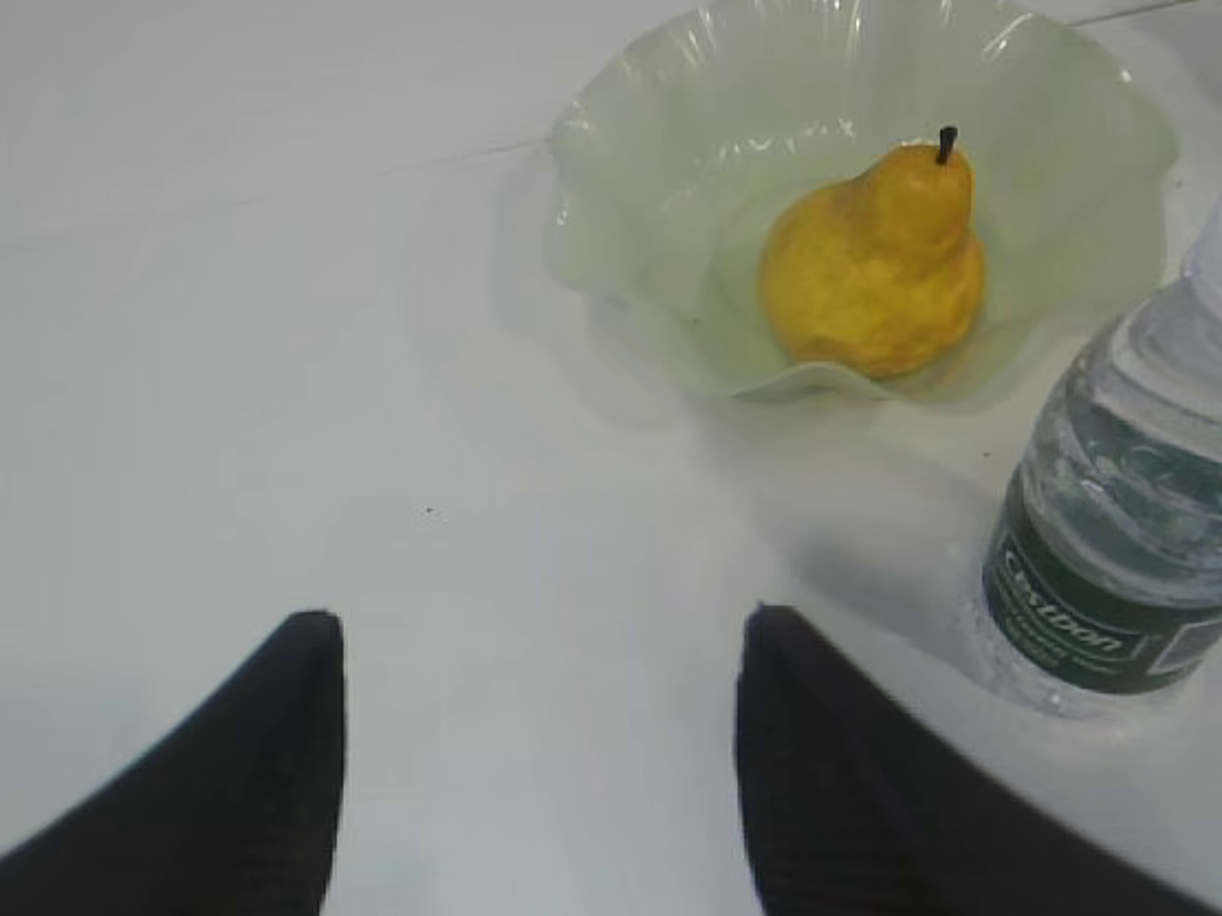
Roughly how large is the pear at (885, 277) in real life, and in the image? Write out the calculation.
Actual span: about 6.8 cm
Endpoints: (840, 181), (926, 364)
Apparent span = sqrt((926 - 840)^2 + (364 - 181)^2) = 202 px
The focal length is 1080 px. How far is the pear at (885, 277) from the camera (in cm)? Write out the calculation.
Distance = focal length * actual span / apparent span = 1080 * 6.8 / 202 = 36.4 cm
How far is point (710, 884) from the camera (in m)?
0.30
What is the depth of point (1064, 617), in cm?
26.9
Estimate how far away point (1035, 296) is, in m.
0.39
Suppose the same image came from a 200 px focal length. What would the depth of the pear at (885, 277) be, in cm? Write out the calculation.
Distance = focal length * actual span / apparent span = 200 * 6.8 / 202 = 6.7 cm
